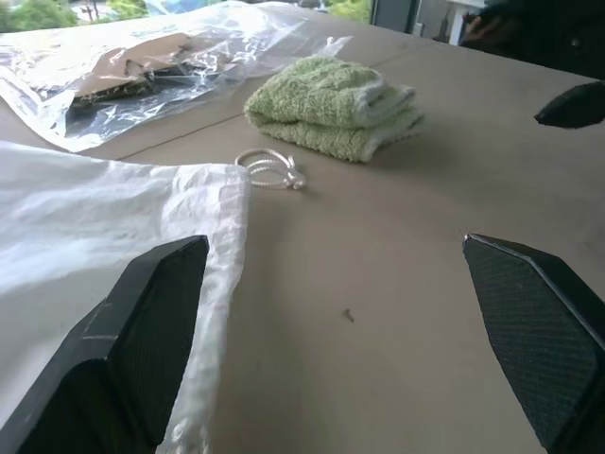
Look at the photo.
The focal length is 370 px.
### I need the actual distance from the spot at pixel <346, 113> to the spot at pixel <165, 313>, not the on-screen one. Roughly is fine.
around 235 millimetres

### Given the spot at pixel <133, 282> and the spot at pixel <346, 113>, return the one farther from the camera.
the spot at pixel <346, 113>

### How far back from the lens is the spot at pixel <165, 313>? Roughly is fine.
around 73 millimetres

### depth of the spot at pixel <181, 285>
Roughly is fine.
around 82 millimetres

### How far away from the viewer does the spot at pixel <281, 129> sit? Roughly is fine.
around 316 millimetres

### The spot at pixel <535, 340> or the spot at pixel <208, 82>: which one is farther away from the camera?
the spot at pixel <208, 82>

